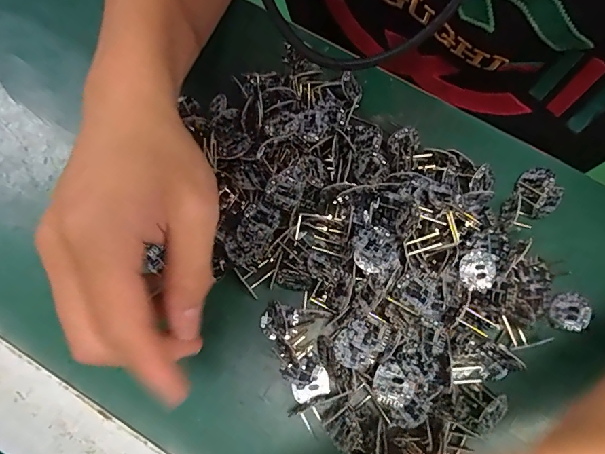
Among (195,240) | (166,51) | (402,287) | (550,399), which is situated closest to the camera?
(195,240)

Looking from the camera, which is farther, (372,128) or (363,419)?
(372,128)

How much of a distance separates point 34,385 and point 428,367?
23.6cm

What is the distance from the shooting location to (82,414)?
0.855 feet

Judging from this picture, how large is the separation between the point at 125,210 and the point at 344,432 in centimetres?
17.5

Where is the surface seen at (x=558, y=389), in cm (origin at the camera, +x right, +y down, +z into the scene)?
(16.5, 10.5, 27.7)

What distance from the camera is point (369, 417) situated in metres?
0.254

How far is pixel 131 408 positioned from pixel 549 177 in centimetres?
30.2

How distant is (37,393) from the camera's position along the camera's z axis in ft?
0.867

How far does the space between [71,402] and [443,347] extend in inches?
8.86

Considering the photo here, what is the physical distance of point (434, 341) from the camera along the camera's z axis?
0.250 m

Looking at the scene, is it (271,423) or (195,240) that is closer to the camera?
(195,240)

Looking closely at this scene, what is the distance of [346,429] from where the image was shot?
0.811 feet

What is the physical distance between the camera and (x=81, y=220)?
160mm

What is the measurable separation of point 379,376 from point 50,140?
27.5cm

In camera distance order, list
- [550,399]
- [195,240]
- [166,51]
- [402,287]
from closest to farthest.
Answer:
[195,240] < [166,51] < [402,287] < [550,399]

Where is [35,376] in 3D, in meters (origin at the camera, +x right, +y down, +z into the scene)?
(-0.165, 0.093, 0.267)

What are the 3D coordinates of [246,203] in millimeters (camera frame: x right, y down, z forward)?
(-35, -15, 271)

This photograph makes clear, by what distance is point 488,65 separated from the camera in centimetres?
27.9

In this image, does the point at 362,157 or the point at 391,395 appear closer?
the point at 391,395

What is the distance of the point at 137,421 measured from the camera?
25.8 centimetres

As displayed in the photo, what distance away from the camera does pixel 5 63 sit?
1.064 feet

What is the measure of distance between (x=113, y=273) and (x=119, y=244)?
0.011 m
